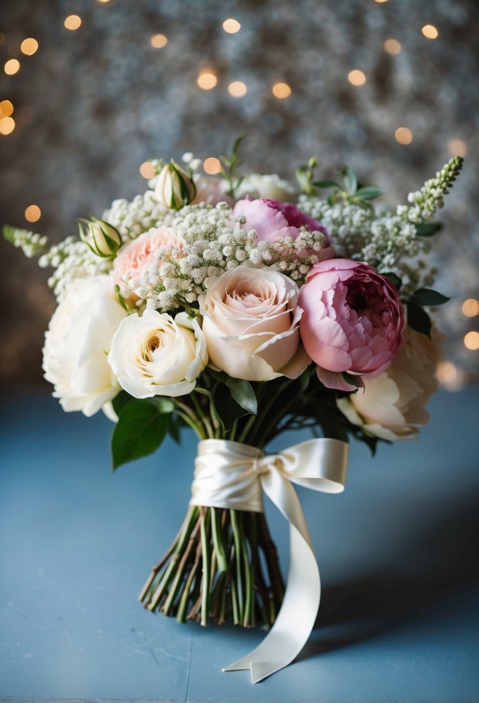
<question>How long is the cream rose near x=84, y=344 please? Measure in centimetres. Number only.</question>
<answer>10</answer>
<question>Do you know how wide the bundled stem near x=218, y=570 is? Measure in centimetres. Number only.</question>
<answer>11</answer>
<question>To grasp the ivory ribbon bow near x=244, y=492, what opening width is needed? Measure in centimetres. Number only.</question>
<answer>12</answer>
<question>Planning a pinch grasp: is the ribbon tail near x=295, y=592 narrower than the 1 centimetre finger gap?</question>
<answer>No</answer>
